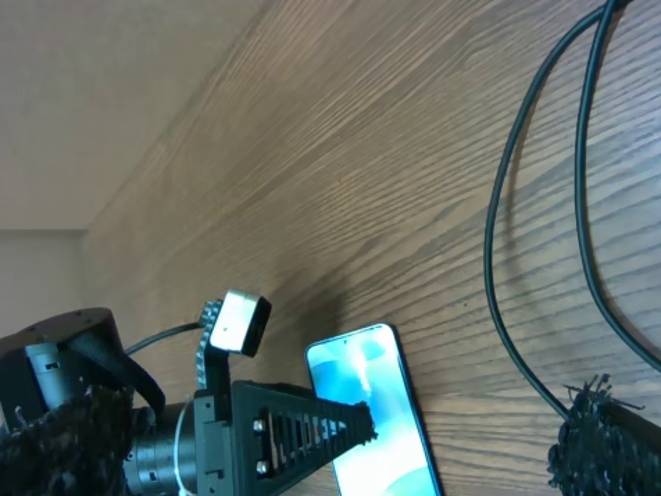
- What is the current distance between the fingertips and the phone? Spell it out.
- twenty-seven centimetres
